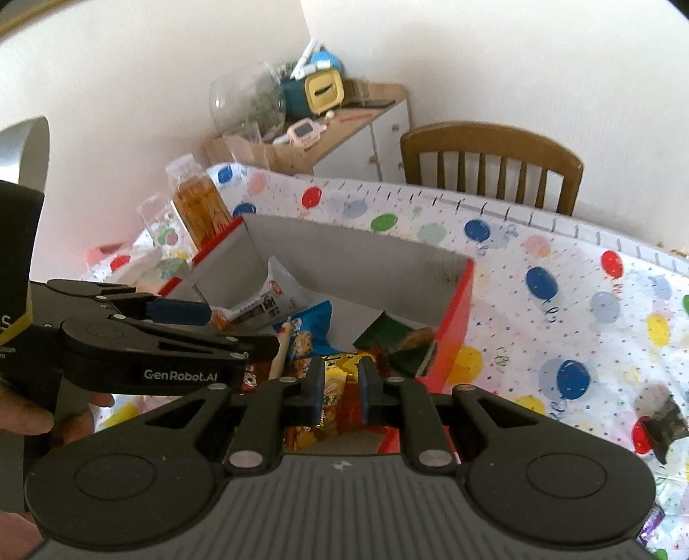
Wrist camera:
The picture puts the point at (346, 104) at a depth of 0.927 metres.
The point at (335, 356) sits 0.261 metres from the camera.
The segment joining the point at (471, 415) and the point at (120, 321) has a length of 0.162 metres.
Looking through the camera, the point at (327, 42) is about 0.927 metres away.
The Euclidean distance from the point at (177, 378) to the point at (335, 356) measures 0.153 metres.
